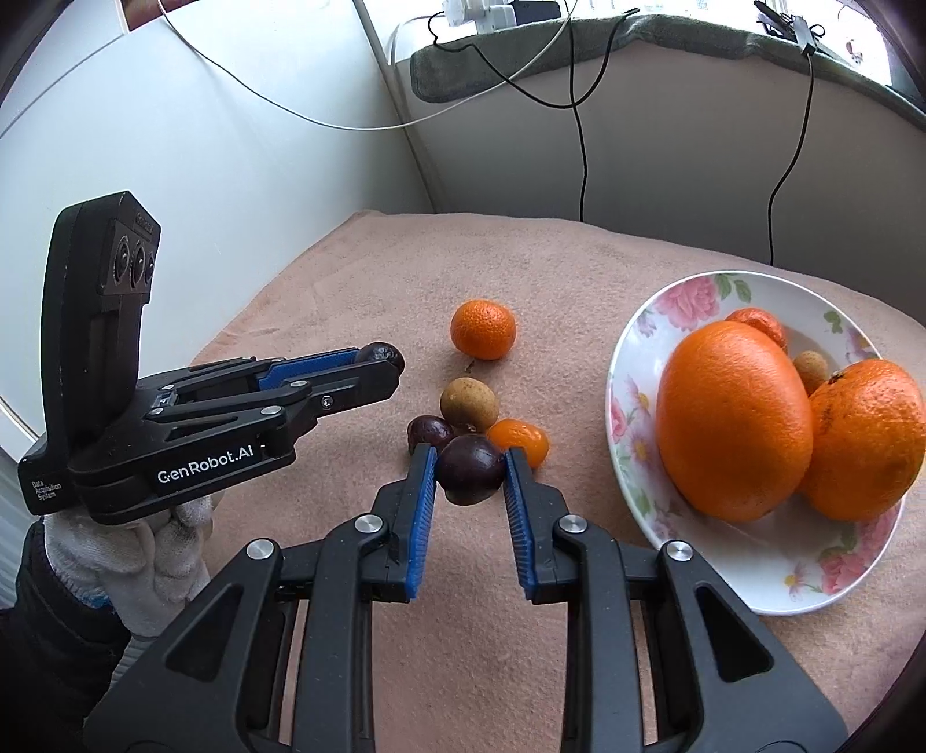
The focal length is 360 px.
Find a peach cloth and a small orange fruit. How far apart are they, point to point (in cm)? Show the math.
Peach cloth: pixel (467, 668), depth ≈ 10.4 cm
Small orange fruit: pixel (484, 331), depth ≈ 19.1 cm
Offset in the image plane ≈ 14.0 cm
Depth offset = 19.1 − 10.4 = 8.7 cm
Total distance = √(offset in the image plane² + depth offset²) = √(14.0² + 8.7²) = 16.5 cm
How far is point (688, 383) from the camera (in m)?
0.104
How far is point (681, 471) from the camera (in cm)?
10.4
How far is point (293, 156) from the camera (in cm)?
33.4
